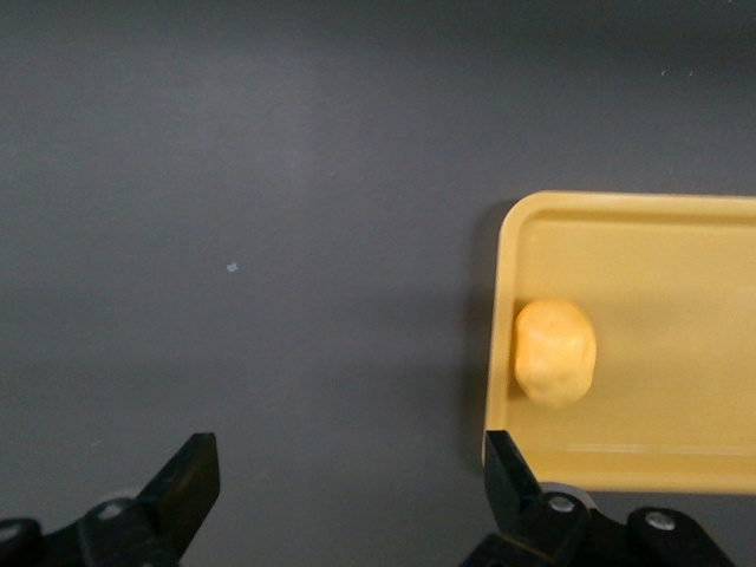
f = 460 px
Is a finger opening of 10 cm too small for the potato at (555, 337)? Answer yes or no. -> no
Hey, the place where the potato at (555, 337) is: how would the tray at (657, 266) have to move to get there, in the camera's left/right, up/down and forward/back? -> left 10.7 cm, then down 5.9 cm, then back 4.0 cm
